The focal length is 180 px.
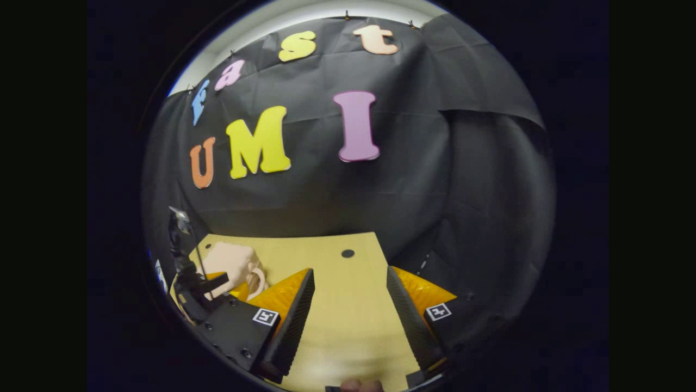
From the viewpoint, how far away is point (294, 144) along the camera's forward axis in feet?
2.21

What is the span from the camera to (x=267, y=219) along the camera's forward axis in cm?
82.2

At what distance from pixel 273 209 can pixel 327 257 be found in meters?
0.36

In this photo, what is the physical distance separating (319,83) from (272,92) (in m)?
0.21

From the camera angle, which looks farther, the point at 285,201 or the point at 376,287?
the point at 285,201

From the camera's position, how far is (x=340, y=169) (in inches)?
28.42

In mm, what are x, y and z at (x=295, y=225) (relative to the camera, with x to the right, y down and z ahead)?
(-245, 68, 840)

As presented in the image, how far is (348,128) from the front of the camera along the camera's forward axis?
641 millimetres

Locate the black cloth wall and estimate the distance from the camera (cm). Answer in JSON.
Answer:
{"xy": [380, 207], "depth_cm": 80.3}

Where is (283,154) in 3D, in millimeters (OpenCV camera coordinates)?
(-268, -281, 692)

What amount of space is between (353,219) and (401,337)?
605 millimetres

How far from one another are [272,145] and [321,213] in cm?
41.2

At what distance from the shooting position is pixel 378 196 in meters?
0.78

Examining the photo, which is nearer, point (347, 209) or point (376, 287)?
point (376, 287)

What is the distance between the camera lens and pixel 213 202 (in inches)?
30.09

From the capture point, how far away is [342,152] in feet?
2.25

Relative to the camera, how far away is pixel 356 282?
56.4cm
